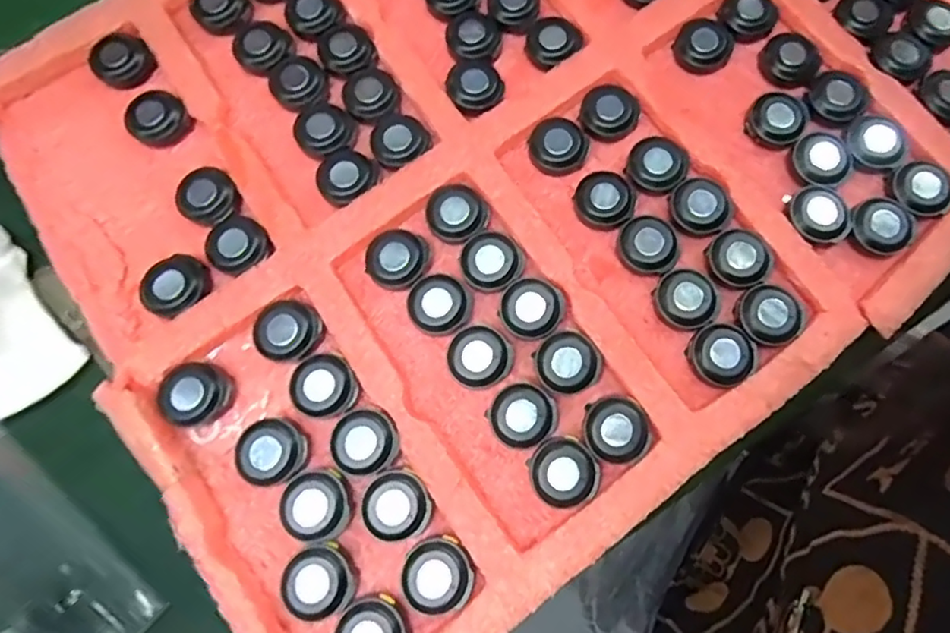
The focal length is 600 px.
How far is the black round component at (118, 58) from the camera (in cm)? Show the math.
Endpoints: (88, 62), (156, 62)
Physical size: about 3.7 cm
Apparent size = 156 - 88 = 68 px
Distance = focal length * physical size / apparent size = 600 * 3.7 / 68 = 32.6 cm
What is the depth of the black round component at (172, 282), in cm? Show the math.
Endpoints: (143, 305), (208, 267)
Physical size: about 3.6 cm
Apparent size = sqrt((208 - 143)^2 + (305 - 267)^2) = 75 px
Distance = focal length * physical size / apparent size = 600 * 3.6 / 75 = 28.8 cm
